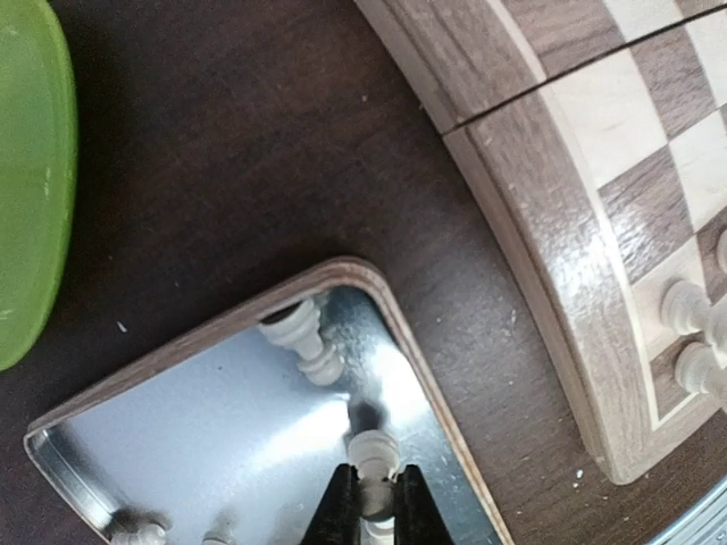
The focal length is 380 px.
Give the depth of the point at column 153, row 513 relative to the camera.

About 13.1 cm from the camera.

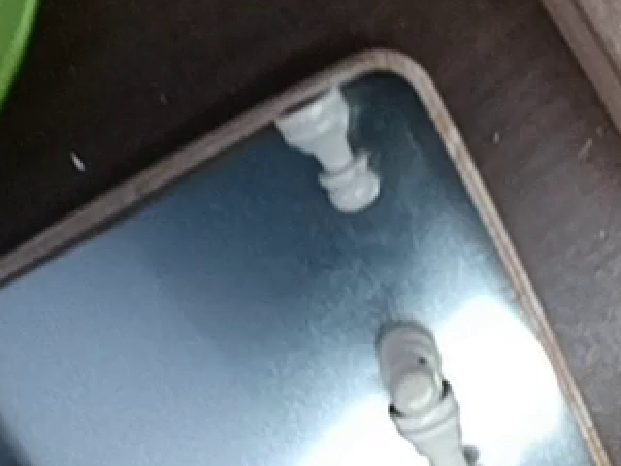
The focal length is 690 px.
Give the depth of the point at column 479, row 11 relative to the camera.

About 15.6 cm from the camera.

